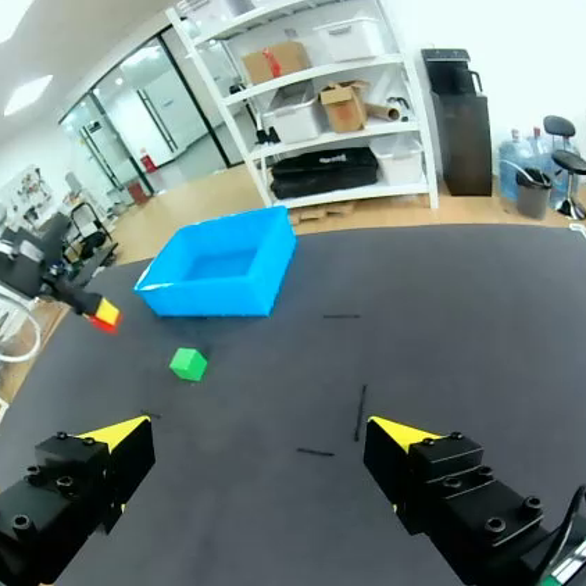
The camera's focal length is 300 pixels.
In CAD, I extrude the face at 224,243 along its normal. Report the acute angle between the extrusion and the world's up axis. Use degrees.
84

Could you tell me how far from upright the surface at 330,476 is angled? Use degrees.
90

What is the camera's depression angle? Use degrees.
41

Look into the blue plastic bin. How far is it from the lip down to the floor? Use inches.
2.8

